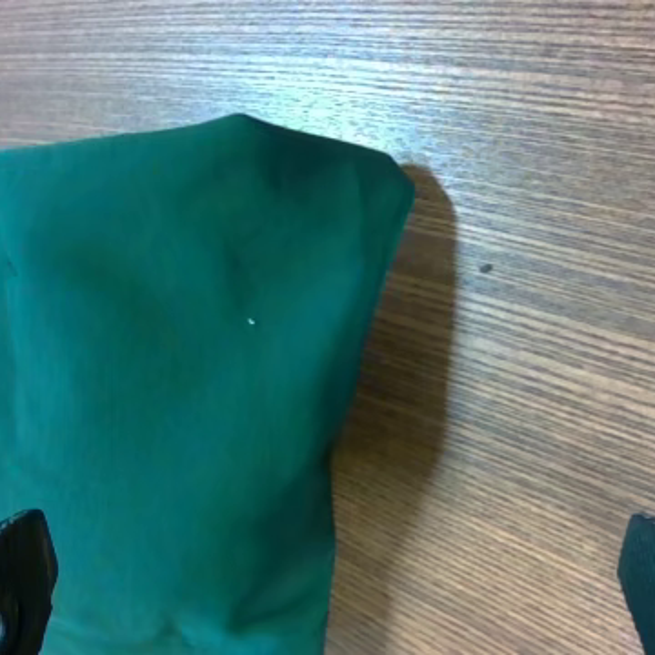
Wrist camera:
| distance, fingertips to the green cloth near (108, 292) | 11 cm |
